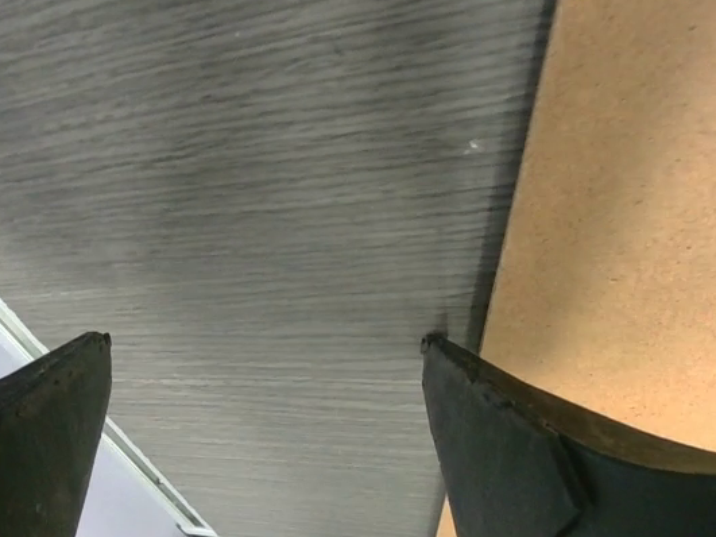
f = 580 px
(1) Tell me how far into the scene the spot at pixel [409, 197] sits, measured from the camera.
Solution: approx. 0.12 m
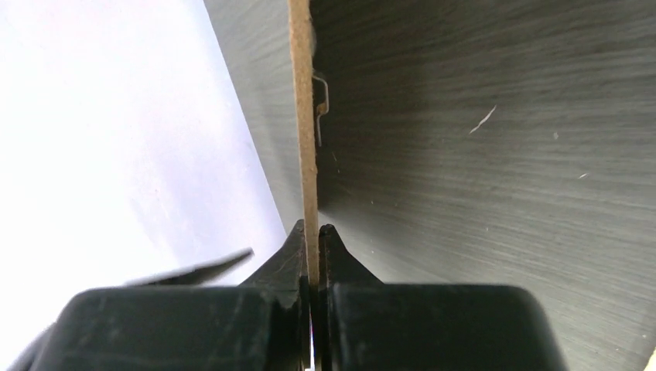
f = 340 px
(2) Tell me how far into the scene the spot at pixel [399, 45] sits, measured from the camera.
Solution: approx. 0.24 m
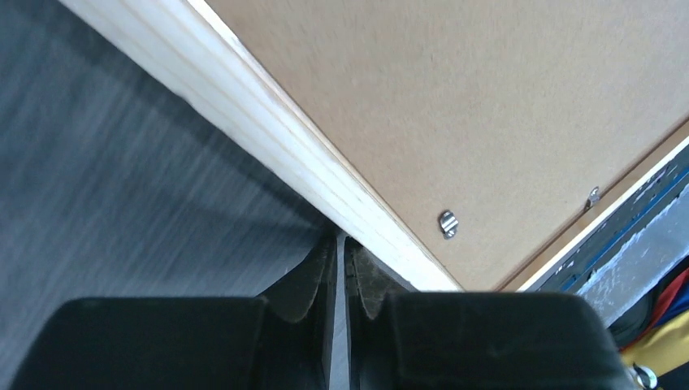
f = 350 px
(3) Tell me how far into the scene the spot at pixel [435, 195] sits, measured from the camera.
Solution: approx. 0.16 m
